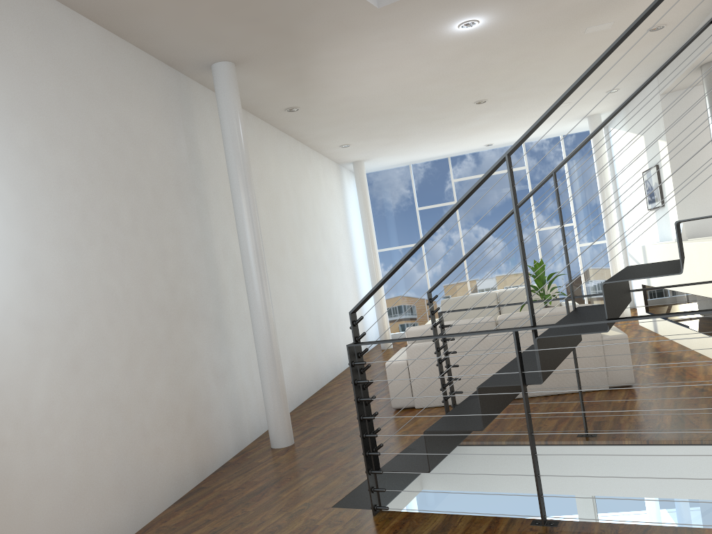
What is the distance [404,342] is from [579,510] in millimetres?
4428

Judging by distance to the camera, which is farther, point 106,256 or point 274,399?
point 274,399

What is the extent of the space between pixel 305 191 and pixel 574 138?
13.5 feet

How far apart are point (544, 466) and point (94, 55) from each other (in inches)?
119

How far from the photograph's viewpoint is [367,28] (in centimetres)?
361

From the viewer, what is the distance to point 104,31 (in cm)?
310

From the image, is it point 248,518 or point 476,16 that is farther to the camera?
point 476,16

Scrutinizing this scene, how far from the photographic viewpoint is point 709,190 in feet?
18.3

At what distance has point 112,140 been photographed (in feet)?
9.90

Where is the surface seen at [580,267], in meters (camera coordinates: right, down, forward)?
(3.00, -0.21, 8.25)

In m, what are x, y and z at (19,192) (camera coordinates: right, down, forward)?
(-1.29, -0.35, 2.37)

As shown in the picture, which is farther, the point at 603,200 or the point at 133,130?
the point at 603,200

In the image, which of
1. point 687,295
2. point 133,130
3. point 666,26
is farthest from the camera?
point 687,295

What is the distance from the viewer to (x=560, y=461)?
311 centimetres

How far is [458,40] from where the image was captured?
4.05 metres

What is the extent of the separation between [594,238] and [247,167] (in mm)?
5844

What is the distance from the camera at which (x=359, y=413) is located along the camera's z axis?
2.51 metres

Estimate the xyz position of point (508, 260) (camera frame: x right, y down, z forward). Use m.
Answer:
(2.10, -0.31, 8.47)

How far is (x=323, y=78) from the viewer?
14.4 feet

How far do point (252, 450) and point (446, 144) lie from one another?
4982mm

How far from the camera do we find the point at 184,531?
8.76ft

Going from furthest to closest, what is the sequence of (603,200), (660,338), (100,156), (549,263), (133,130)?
(549,263) > (603,200) > (660,338) > (133,130) > (100,156)

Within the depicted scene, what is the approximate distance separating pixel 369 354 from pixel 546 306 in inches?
108
